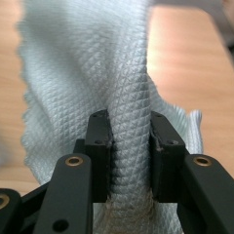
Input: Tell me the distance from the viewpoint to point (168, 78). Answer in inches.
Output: approx. 10.8 in
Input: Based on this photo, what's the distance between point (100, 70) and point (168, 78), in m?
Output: approx. 0.194 m
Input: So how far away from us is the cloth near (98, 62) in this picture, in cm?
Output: approx. 9.8 cm
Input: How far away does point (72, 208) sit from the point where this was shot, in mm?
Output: approx. 49 mm
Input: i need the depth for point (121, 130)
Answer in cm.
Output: approx. 8.4 cm
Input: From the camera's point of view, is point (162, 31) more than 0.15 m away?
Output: yes
